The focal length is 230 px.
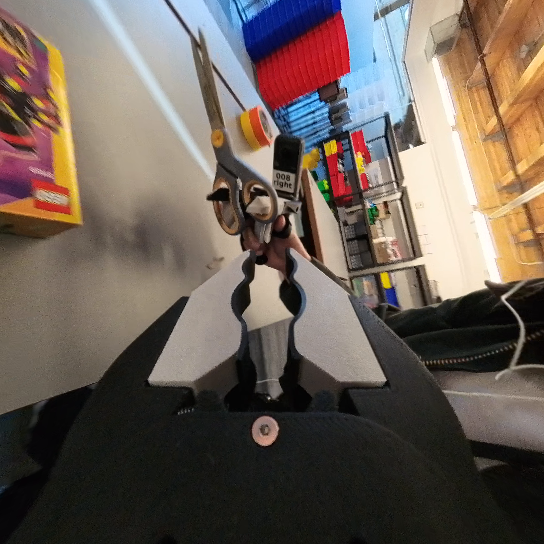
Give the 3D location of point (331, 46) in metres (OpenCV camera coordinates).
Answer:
(0.798, -3.017, 3.055)

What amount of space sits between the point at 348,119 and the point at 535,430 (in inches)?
193.81

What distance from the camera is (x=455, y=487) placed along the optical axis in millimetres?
45

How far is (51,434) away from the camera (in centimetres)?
17.7

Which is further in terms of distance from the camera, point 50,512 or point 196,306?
point 196,306

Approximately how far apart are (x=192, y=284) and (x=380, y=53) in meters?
6.255

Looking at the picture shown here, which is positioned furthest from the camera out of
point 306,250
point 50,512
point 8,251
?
point 306,250

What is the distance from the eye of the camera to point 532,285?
0.274 m

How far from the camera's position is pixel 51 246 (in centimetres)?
18.7

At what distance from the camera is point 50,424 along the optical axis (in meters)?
0.175

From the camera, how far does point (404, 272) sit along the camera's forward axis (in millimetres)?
4311

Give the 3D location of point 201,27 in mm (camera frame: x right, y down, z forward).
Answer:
(-154, -535, 499)

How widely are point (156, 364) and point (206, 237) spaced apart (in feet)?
1.085

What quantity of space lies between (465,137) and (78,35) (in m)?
5.636

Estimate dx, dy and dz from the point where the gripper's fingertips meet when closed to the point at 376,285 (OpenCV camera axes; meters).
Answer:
(1.808, 0.253, 3.810)

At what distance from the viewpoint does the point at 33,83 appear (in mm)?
157

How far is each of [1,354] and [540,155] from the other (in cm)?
462.6

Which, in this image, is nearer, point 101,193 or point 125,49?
point 101,193

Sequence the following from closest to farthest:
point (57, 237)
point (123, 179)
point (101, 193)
point (57, 237) → point (101, 193) → point (123, 179)

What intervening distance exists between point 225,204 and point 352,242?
4.207 m

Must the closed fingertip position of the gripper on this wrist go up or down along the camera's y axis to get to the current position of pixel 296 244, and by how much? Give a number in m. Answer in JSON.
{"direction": "up", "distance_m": 0.028}

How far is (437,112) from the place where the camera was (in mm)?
4240

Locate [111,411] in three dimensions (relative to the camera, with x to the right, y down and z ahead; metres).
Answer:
(-0.041, 0.035, 0.058)

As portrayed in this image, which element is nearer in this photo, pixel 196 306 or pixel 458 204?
pixel 196 306

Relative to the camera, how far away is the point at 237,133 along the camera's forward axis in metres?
0.572

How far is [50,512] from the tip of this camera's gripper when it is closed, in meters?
0.132

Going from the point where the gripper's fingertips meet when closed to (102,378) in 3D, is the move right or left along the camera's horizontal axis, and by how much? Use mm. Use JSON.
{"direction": "left", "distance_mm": 48}
